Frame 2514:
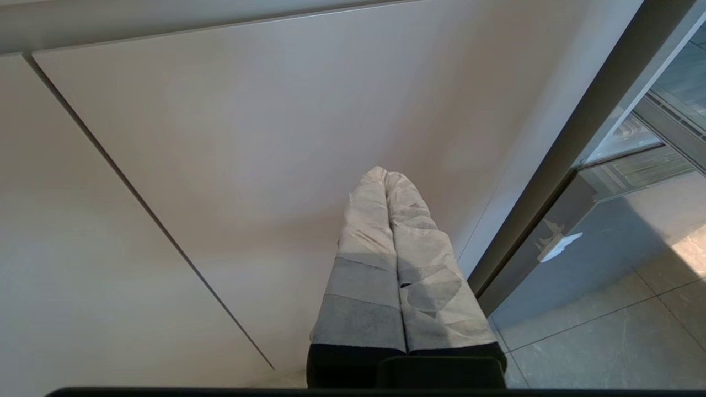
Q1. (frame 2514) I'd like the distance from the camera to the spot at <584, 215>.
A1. 54 cm.

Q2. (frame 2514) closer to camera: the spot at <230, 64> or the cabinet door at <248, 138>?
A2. The spot at <230, 64>.

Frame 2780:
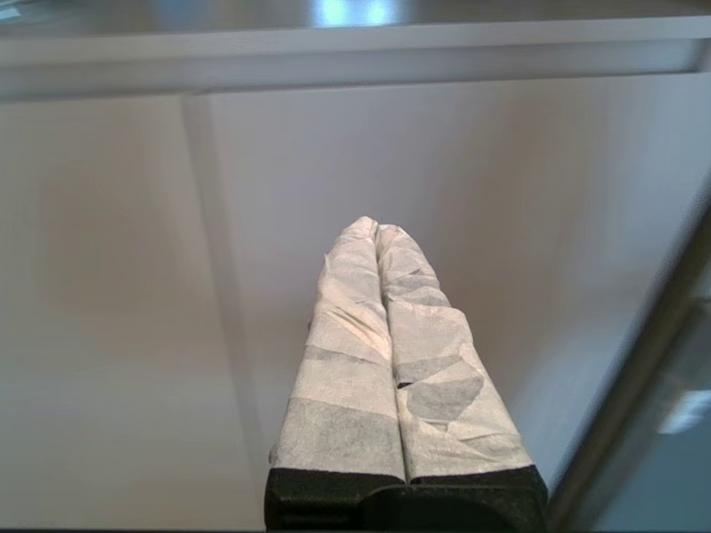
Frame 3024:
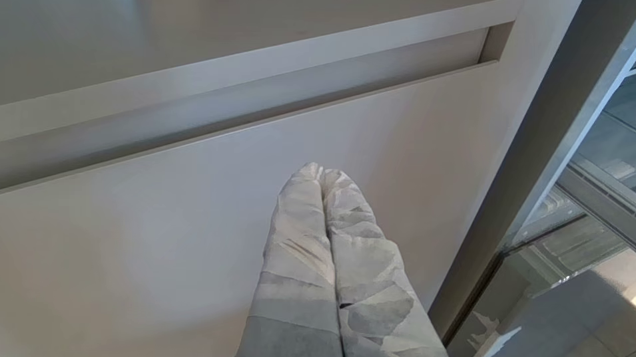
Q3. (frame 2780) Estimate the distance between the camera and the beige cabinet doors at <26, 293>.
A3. 48 cm.

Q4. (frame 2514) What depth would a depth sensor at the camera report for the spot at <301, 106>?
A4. 30 cm.

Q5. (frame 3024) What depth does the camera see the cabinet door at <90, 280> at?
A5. 26 cm.

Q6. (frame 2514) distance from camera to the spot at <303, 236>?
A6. 47 cm.

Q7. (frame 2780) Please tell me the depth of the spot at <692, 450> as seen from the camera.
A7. 77 cm.

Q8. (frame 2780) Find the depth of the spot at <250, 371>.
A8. 59 cm.

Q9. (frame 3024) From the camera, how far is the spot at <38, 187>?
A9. 20 cm.

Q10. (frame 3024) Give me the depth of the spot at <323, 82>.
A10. 24 cm.

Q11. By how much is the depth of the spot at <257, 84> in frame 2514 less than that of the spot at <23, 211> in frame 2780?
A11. 16 cm.

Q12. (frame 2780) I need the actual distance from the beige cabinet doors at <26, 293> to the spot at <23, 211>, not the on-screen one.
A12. 10 cm.

